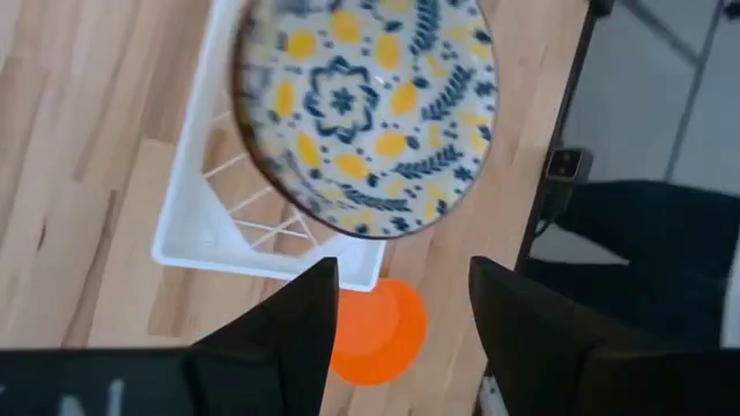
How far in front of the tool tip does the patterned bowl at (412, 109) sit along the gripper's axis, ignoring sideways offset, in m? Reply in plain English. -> Approximately 0.103 meters.
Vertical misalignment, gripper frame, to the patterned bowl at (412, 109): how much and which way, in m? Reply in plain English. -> Looks like 0.039 meters up.
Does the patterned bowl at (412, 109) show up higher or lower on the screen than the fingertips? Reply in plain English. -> The patterned bowl at (412, 109) is higher in the photo.
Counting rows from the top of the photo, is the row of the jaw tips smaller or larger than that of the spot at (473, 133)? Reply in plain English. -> The row number is larger for the jaw tips.
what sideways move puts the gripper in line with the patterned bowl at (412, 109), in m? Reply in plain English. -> 0.010 meters right, approximately.
